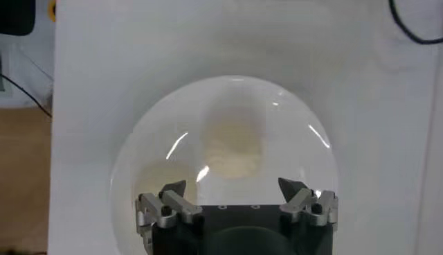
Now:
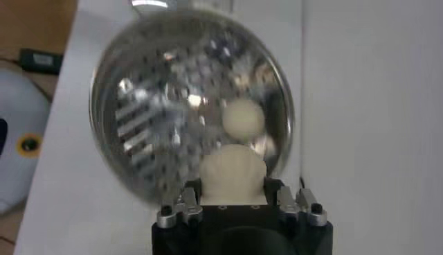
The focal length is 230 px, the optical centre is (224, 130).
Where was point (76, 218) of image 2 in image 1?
[133, 14]
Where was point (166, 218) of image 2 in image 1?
on the gripper
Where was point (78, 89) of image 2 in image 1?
out of view
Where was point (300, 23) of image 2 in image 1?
out of view
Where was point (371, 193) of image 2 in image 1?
out of view
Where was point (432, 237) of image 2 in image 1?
out of view
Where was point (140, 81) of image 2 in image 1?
out of view
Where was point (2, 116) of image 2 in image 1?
out of view
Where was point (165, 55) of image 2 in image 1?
out of view
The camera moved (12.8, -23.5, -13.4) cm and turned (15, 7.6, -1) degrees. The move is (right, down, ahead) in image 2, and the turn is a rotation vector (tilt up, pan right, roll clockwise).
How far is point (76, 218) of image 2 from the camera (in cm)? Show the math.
Match in image 1: (133, 14)
Lens distortion: small
Corrected for the turn = (133, 14) rotated by (-15, -7.6, 1) degrees = (108, 76)
Disparity in y = 76 - 218 = -142 px
Pixels from centre = 76 - 130 = -54 px
Depth = (focal length * move down - pixels from centre * move ahead) / disparity = (230 * (-23.5) - (-54) * (-13.4)) / (-142) = (-5405 - 723.6) / (-142) = -6128.6 / (-142) = 43.2 cm
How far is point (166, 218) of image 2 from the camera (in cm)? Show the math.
Match in image 1: it moves with the camera, so can't triangulate
Estimated depth: about 14.4 cm
